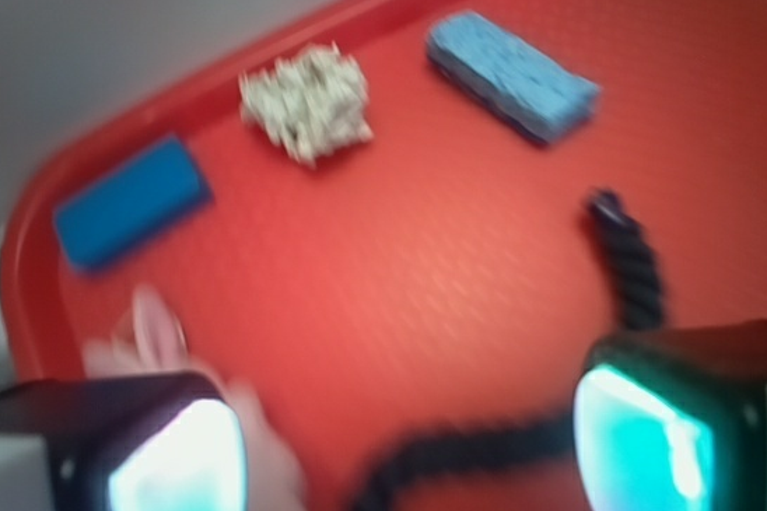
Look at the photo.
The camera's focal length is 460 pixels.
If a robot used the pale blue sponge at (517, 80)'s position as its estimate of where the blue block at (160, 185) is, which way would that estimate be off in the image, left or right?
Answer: right
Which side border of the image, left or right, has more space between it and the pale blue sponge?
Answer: left
